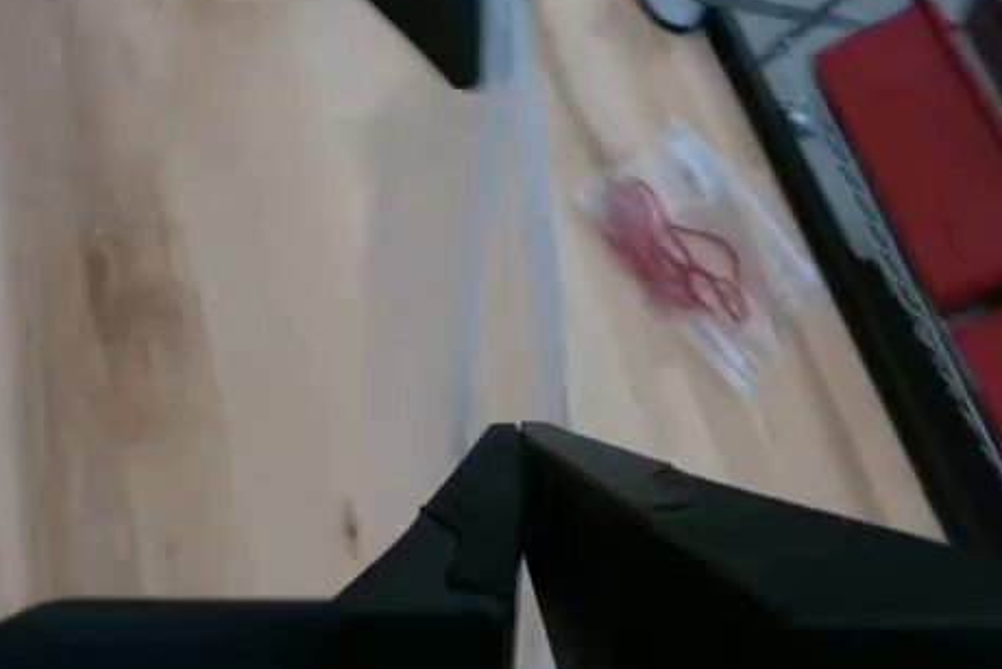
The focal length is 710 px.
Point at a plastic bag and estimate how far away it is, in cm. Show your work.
Location: (722, 271)
Edge pixels: (628, 163), (779, 341)
Apparent size = √((779 - 628)² + (341 - 163)²) = 233 px
Actual size ≈ 15.8 cm
Depth = focal length × actual size / apparent size = 710 × 15.8 / 233 = 48.1 cm
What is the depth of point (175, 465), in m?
0.278
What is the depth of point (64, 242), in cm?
29.1
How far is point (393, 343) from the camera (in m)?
0.343
